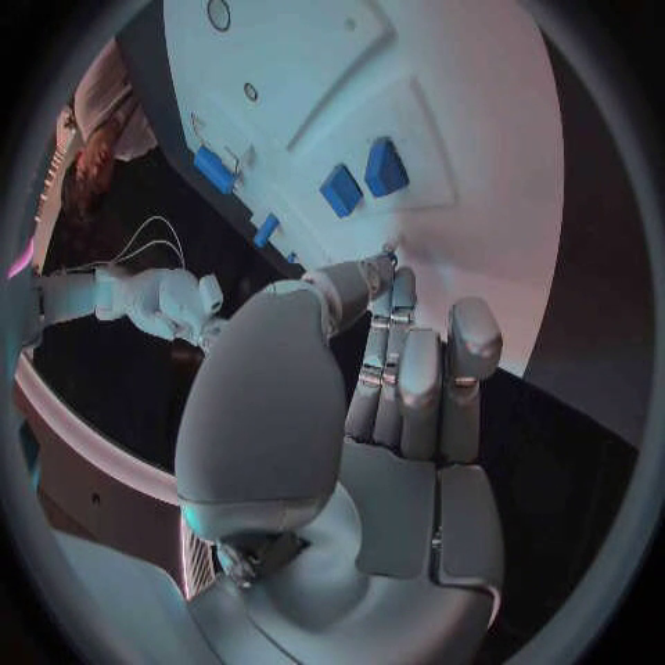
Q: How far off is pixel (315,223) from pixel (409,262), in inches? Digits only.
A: 4.3
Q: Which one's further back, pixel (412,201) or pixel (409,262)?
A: pixel (409,262)
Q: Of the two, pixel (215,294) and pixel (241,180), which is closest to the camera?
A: pixel (241,180)
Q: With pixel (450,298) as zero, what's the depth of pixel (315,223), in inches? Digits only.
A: 2.1
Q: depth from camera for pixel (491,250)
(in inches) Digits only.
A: 3.1
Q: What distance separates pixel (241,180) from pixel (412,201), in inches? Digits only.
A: 9.6
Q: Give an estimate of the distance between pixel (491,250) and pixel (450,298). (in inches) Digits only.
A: 2.6
